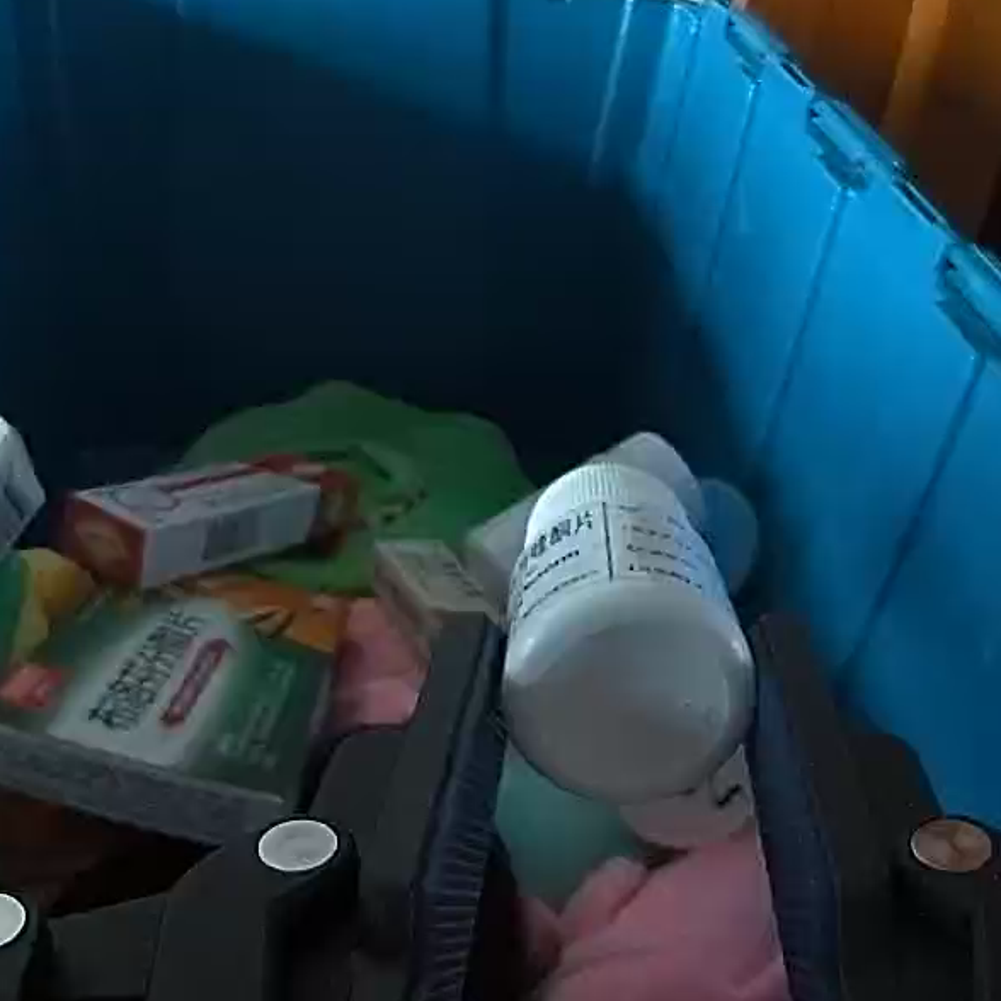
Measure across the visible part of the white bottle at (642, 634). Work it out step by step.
Actual size ≈ 2.5 cm
Opposite edges: (509, 634), (743, 634)
Size in pixels = 743 - 509 = 234 px
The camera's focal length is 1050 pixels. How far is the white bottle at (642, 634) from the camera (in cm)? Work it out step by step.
Distance from the camera = focal length * actual size / size in pixels = 1050 * 2.5 / 234 = 11.2 cm
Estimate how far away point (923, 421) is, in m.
0.288
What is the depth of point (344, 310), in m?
0.586
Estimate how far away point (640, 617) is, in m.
0.107
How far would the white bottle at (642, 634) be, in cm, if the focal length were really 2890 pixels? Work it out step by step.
Distance from the camera = focal length * actual size / size in pixels = 2890 * 2.5 / 234 = 30.9 cm
